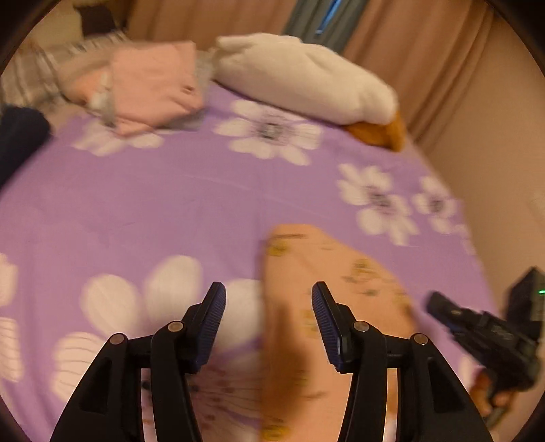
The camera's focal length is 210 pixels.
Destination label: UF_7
Query: Estimate depth: the surface at (231, 142). No need to be exact.
Result: 39 cm.
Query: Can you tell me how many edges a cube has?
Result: 12 edges
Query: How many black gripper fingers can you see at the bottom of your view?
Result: Two
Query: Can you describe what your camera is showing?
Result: A bed with a purple flowered sheet, a peach patterned cloth lying near a black two-fingered gripper, and a white pillow and folded fabrics toward the back.
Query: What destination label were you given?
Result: UF_7
Query: The purple flowered bedsheet located at (204, 204) and the white pillow located at (307, 78): which one is nearer to the camera?
Result: The purple flowered bedsheet is closer to the camera.
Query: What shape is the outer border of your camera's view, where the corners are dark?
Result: Rounded, like a circle
